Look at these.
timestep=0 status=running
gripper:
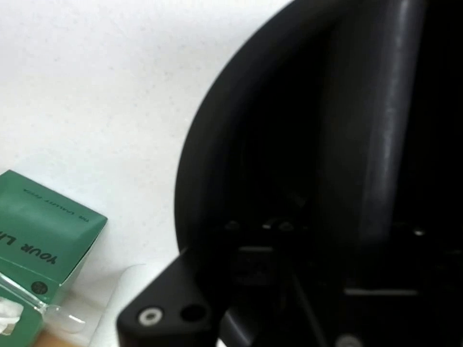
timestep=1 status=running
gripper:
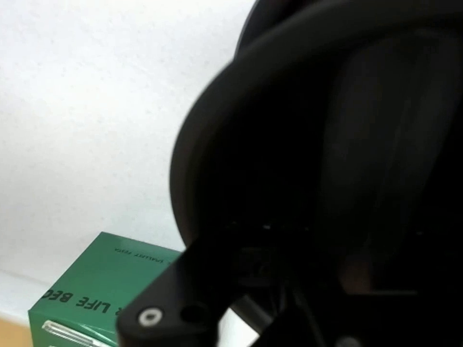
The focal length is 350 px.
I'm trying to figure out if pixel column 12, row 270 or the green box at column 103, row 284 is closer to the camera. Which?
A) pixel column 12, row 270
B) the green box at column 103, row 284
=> B
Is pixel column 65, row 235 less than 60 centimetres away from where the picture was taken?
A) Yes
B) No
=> A
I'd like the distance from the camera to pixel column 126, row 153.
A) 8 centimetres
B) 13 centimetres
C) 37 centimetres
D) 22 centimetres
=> C
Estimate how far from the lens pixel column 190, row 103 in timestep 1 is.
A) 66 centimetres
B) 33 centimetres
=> B
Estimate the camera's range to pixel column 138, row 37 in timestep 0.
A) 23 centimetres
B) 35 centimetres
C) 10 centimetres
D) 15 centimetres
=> B
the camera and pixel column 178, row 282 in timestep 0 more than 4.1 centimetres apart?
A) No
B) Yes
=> B
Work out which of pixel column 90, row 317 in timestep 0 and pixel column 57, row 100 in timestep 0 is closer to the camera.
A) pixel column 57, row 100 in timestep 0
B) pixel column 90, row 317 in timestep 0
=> A
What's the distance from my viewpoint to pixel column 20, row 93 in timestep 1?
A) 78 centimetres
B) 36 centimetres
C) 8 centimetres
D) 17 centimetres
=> B
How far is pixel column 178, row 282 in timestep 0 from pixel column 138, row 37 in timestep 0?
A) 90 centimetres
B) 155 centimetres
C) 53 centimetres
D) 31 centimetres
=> D
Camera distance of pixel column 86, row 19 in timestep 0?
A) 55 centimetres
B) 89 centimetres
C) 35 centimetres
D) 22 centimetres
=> C
